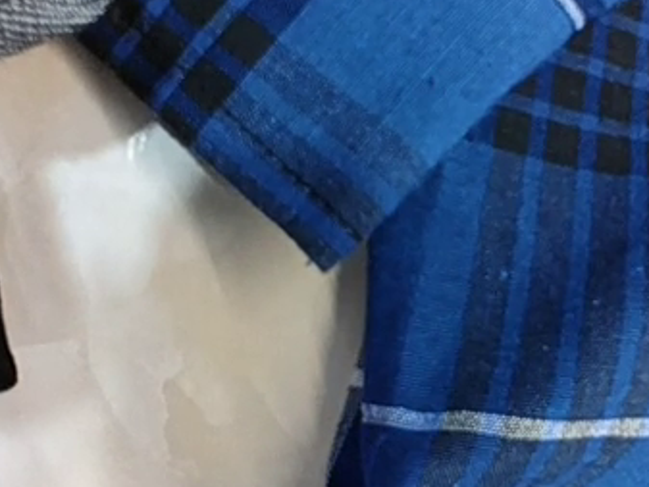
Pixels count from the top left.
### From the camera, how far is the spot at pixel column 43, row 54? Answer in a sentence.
It's about 102 millimetres away.

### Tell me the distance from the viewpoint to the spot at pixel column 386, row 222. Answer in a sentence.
The spot at pixel column 386, row 222 sits about 100 millimetres away.

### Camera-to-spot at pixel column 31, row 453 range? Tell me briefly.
Somewhere near 103 millimetres.

